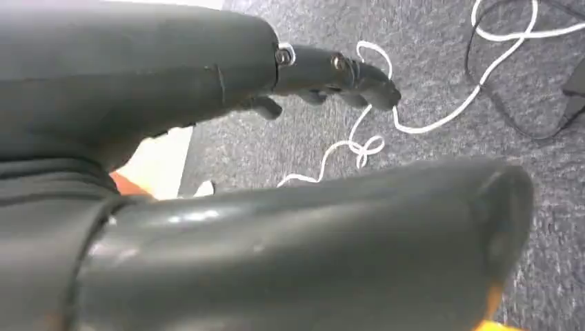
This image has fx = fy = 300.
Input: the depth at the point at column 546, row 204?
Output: 0.375 m
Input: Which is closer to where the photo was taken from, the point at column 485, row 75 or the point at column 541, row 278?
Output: the point at column 541, row 278
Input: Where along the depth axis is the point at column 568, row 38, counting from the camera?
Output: 0.396 m
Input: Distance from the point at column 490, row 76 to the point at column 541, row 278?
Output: 0.290 m
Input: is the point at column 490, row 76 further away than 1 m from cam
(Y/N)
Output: N
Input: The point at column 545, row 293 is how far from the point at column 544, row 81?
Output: 0.279 m
